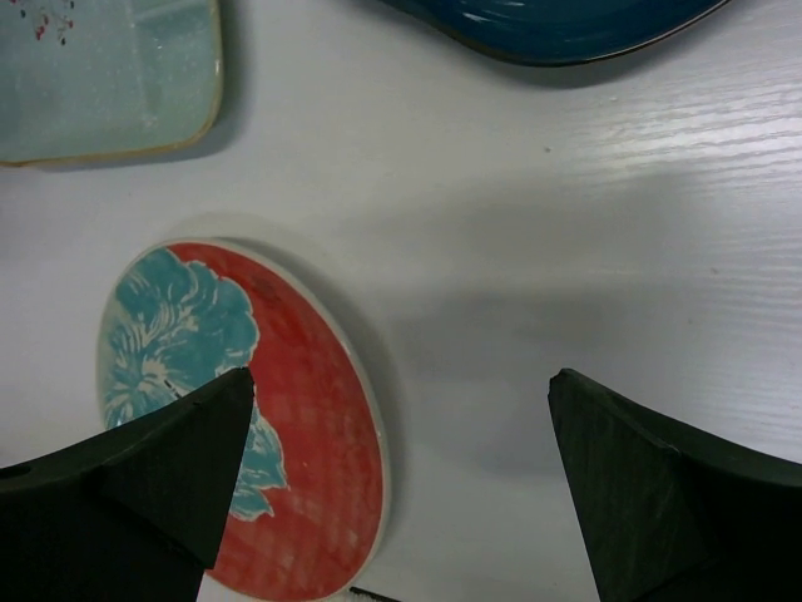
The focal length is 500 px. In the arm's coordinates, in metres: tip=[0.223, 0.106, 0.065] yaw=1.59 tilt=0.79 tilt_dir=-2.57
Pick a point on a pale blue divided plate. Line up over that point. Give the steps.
Pale blue divided plate: at (107, 78)
Going straight down, the gripper lands at: (486, 322)
Error right in the picture ≈ -0.224 m
Error up in the picture ≈ 0.123 m
Picture right, in the arm's axes = (cos(yaw), sin(yaw)) = (cos(1.59), sin(1.59)) = (-0.019, 1.000)
Picture up, in the arm's axes = (-sin(yaw), cos(yaw)) = (-1.000, -0.019)
Move = error right × picture right + error up × picture up = -0.224 × (-0.019, 1.000) + 0.123 × (-1.000, -0.019) = (-0.119, -0.226) m
Target = tip + move = (0.223, 0.106) + (-0.119, -0.226) = (0.104, -0.120) m
Length of the move = √((-0.119)² + (-0.226)²) = 0.255 m
Already lined up (within 0.02 m)? 0.255 ≥ 0.02, so no
